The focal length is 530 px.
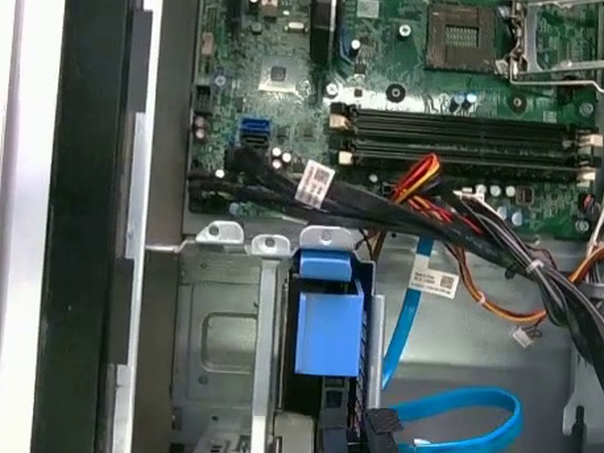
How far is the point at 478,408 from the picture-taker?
32.2 centimetres

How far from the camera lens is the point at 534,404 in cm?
32.2

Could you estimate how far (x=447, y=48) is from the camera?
0.314m

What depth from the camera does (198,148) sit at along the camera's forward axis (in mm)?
311

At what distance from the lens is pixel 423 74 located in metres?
0.316

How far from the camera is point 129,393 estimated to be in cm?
15.8

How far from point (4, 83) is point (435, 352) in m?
0.319

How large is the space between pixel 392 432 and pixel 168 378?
0.191m

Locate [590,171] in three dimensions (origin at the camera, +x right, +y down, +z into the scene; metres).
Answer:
(0.164, -0.031, 0.290)

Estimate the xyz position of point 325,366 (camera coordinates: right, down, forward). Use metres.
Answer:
(0.008, 0.045, 0.168)

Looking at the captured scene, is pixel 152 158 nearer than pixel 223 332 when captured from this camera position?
Yes

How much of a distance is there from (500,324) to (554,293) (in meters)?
0.089

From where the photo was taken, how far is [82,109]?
15.5 centimetres

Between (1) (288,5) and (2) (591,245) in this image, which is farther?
(1) (288,5)

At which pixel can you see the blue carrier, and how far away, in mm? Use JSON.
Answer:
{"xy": [327, 325], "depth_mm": 169}

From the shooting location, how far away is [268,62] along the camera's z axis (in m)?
0.315

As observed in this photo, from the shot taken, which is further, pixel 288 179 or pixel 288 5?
pixel 288 5

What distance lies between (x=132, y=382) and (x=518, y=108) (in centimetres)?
26.8
